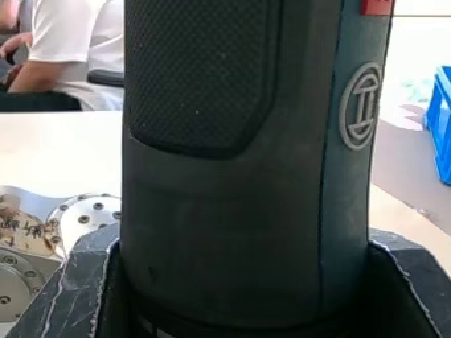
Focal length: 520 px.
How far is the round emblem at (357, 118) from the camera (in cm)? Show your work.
Actual size ~ 1.1 cm
Edge pixels: (354, 150), (363, 64)
Apparent size = sqrt((363 - 354)**2 + (150 - 64)**2) = 86 px
Depth = focal length * actual size / apparent size = 520 * 1.1 / 86 = 6.7 cm
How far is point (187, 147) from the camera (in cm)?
6.5
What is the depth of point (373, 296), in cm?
7.7
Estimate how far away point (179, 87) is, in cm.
6.4
